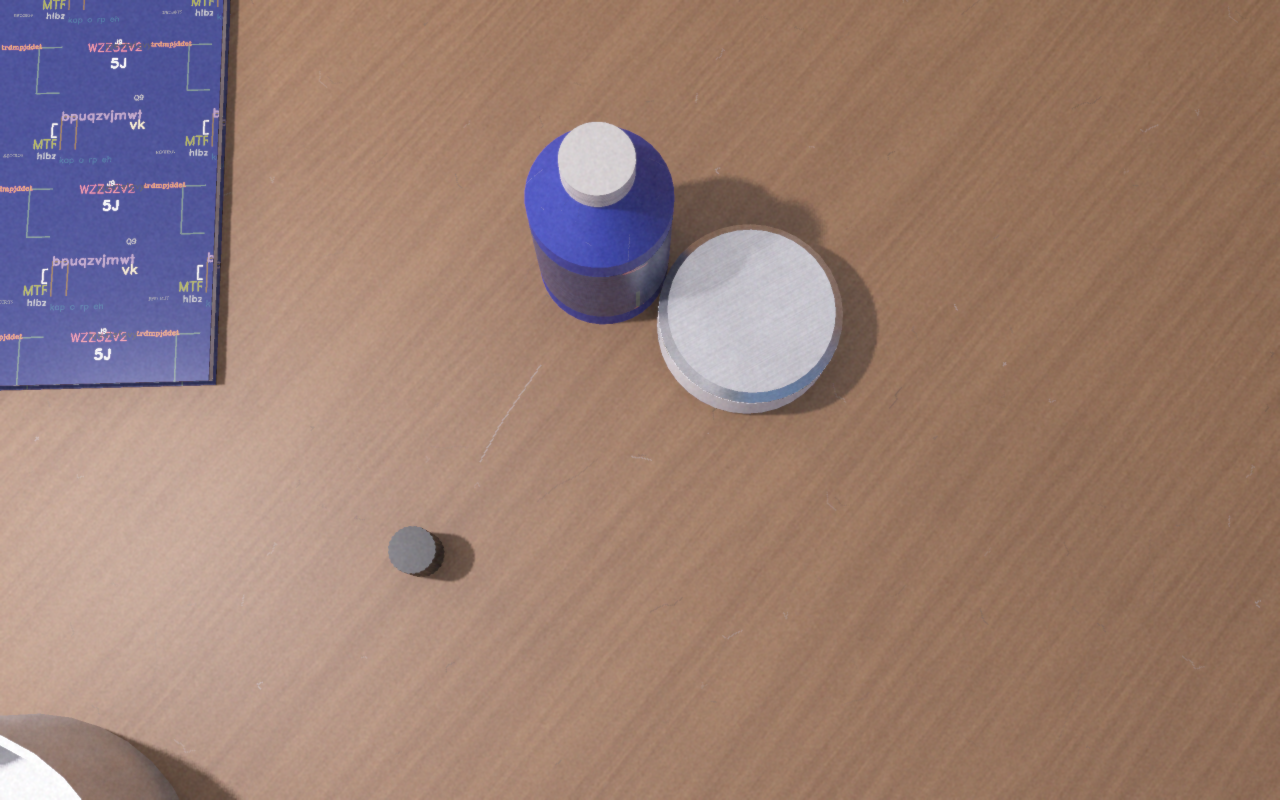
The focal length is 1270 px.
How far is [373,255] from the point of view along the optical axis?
620mm

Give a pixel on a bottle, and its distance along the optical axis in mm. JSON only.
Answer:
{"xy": [601, 221], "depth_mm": 506}

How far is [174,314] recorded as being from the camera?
60.2cm

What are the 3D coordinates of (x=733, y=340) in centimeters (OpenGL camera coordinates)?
(4.3, 2.7, -57.7)

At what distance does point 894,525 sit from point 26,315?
16.63 inches

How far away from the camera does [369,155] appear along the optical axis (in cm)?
63.0

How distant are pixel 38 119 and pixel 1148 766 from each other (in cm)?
60.8

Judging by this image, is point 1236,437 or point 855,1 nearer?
point 1236,437

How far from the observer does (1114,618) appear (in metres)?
0.589

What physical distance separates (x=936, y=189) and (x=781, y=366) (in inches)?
5.24

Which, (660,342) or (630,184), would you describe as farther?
(660,342)

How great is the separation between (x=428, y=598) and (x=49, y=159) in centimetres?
28.3

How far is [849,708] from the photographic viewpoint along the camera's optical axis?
580mm

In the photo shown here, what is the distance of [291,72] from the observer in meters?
0.638

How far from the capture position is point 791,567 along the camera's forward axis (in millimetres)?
592

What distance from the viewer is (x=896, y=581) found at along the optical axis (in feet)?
1.941

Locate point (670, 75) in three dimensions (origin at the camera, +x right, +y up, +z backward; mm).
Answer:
(15, 164, -639)

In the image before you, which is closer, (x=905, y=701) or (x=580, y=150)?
(x=580, y=150)
